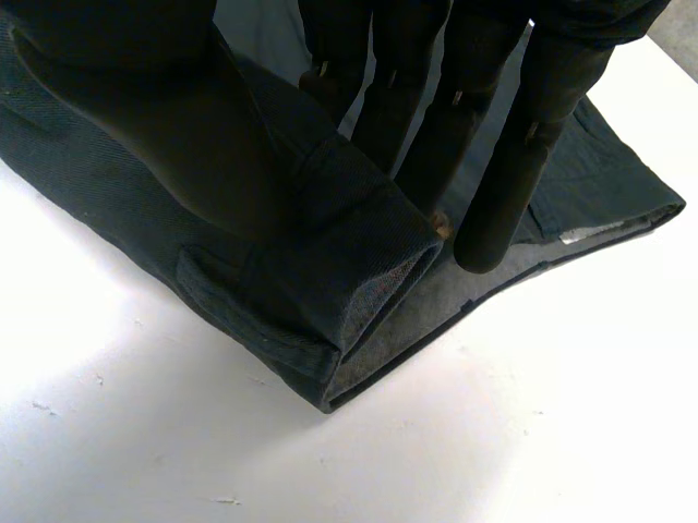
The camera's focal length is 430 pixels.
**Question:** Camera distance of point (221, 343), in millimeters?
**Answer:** I'd estimate 172 millimeters.

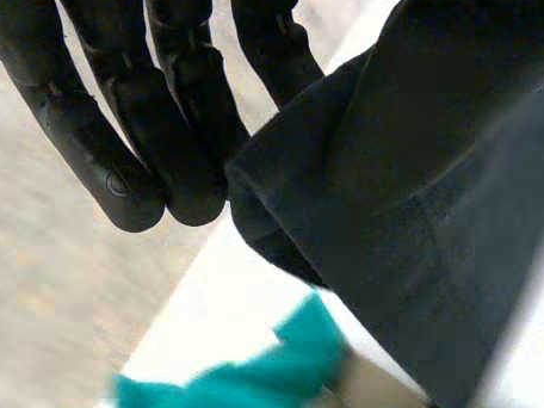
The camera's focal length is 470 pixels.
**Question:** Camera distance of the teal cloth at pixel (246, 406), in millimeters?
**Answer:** I'd estimate 262 millimeters.

